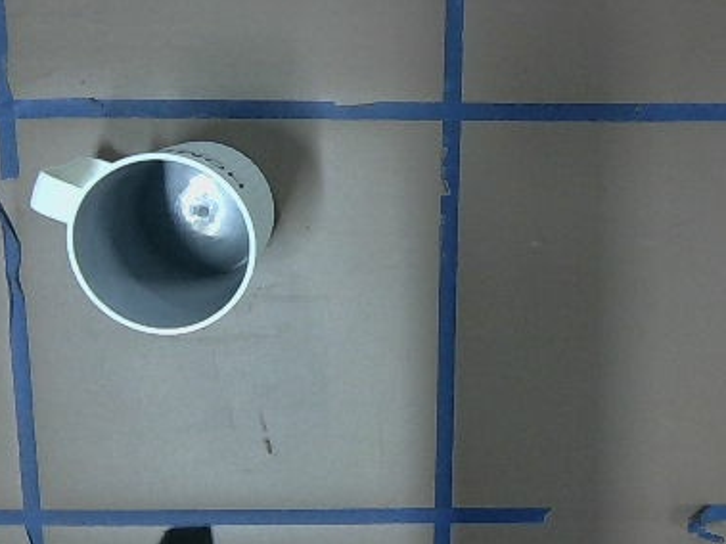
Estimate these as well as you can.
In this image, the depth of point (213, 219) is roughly fifty centimetres.
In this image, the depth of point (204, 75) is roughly forty-eight centimetres.
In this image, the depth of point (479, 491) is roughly fifty-three centimetres.
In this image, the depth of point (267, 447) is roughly fifty-three centimetres.
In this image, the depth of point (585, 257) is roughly forty-nine centimetres.
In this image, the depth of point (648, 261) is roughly forty-nine centimetres.
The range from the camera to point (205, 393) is fifty-two centimetres.
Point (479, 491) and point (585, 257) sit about fifteen centimetres from each other.
